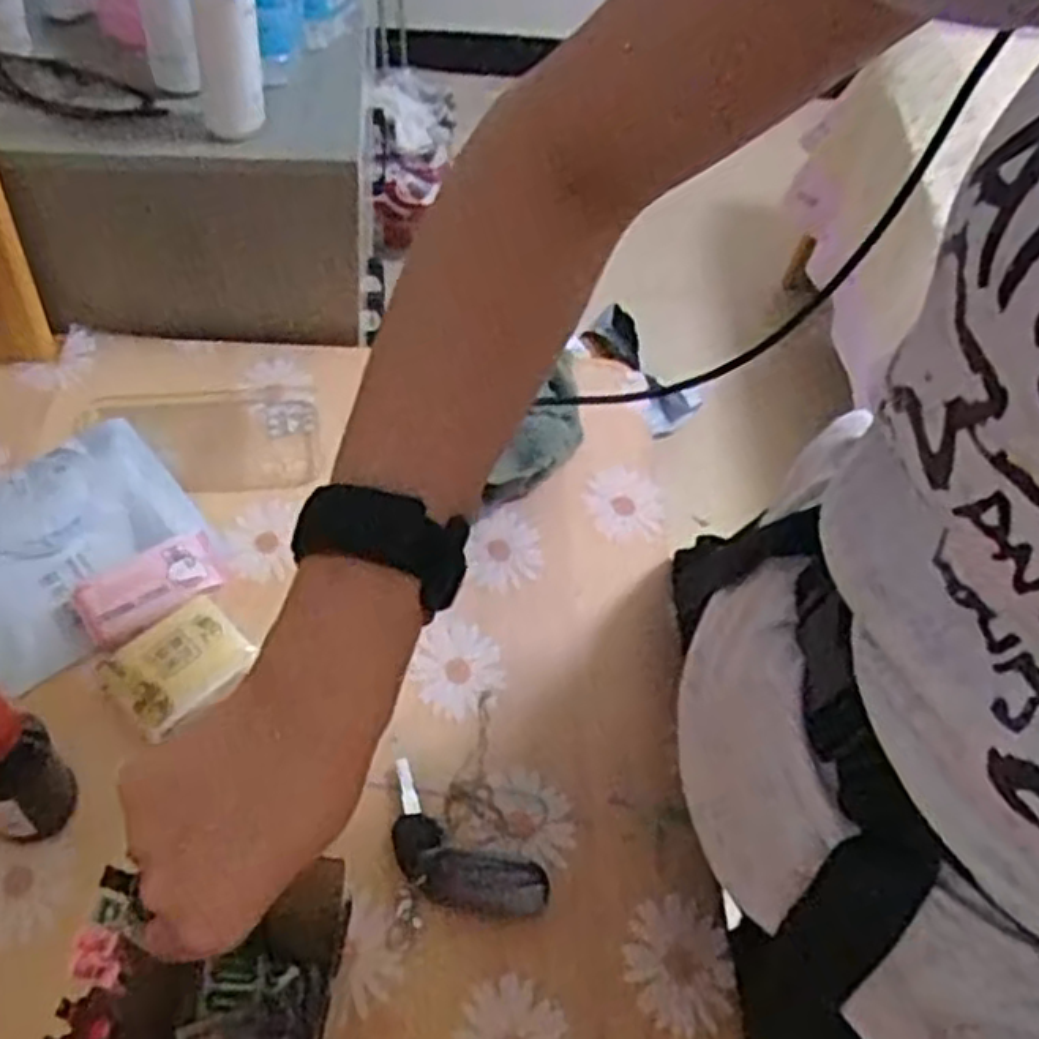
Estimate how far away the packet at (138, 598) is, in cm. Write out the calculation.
Endpoints: (81, 625), (212, 550)
True size ≈ 8.9 cm
Size in pixels = √((212 − 81)² + (625 − 550)²) = 151 px
Focal length ≈ 990 px
Depth = focal length × true size / size in pixels = 990 × 8.9 / 151 = 58.4 cm
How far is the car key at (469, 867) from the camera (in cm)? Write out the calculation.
Endpoints: (394, 770), (550, 894)
True size ≈ 10.2 cm
Size in pixels = √((550 − 394)² + (894 − 770)²) = 199 px
Depth = focal length × true size / size in pixels = 990 × 10.2 / 199 = 50.7 cm
